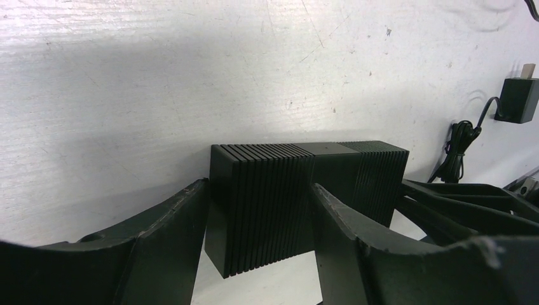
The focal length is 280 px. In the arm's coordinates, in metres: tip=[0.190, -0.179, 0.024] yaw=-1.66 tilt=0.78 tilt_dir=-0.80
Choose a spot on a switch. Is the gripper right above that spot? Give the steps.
Switch: at (273, 166)
Spot straight below the gripper: (258, 187)
Gap right in the picture ≈ 0.003 m
Gap up in the picture ≈ 0.014 m
Picture right, in the arm's axes = (cos(yaw), sin(yaw)) = (cos(-1.66), sin(-1.66)) = (-0.089, -0.996)
Picture up, in the arm's axes = (-sin(yaw), cos(yaw)) = (0.996, -0.089)
Move = gap right · picture right + gap up · picture up = 0.003 · (-0.089, -0.996) + 0.014 · (0.996, -0.089) = (0.014, -0.004) m
New position = tip + move = (0.190, -0.179) + (0.014, -0.004) = (0.204, -0.183) m
Distance to move = √(0.014² + (-0.004)²) = 0.015 m
Lined up (within 0.02 m)? 0.015 < 0.02, so yes
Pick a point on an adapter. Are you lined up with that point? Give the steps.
Adapter: at (518, 100)
Spot straight below the gripper: (258, 187)
Gap right in the picture ≈ 0.339 m
Gap up in the picture ≈ 0.027 m
Picture right, in the arm's axes = (cos(yaw), sin(yaw)) = (cos(-1.66), sin(-1.66)) = (-0.089, -0.996)
Picture up, in the arm's axes = (-sin(yaw), cos(yaw)) = (0.996, -0.089)
Move = gap right · picture right + gap up · picture up = 0.339 · (-0.089, -0.996) + 0.027 · (0.996, -0.089) = (-0.003, -0.340) m
New position = tip + move = (0.190, -0.179) + (-0.003, -0.340) = (0.187, -0.519) m
Distance to move = √((-0.003)² + (-0.340)²) = 0.340 m
Lined up (within 0.02 m)? 0.340 ≥ 0.02, so no
